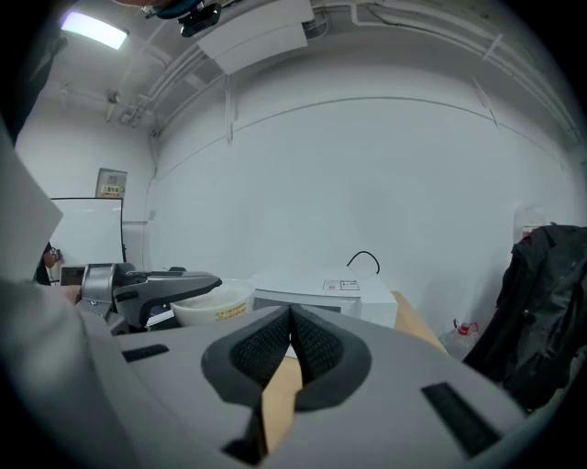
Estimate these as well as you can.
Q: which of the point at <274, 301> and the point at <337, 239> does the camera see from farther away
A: point at <337, 239>
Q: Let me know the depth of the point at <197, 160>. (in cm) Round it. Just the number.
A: 116
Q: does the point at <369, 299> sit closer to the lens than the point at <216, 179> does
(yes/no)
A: Yes.
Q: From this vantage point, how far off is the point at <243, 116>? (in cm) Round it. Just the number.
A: 98
